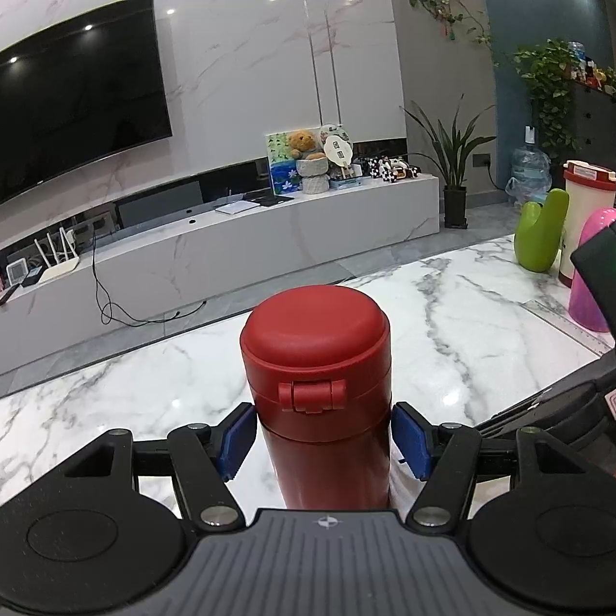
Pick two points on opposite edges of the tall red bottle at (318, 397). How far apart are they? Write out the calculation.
Actual span ≈ 4.9 cm
Opposite edges: (254, 399), (391, 396)
Apparent span = √((391 − 254)² + (399 − 396)²) = 137 px
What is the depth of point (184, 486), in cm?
7.0
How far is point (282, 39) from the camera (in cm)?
125.3
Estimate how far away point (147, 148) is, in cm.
127.1
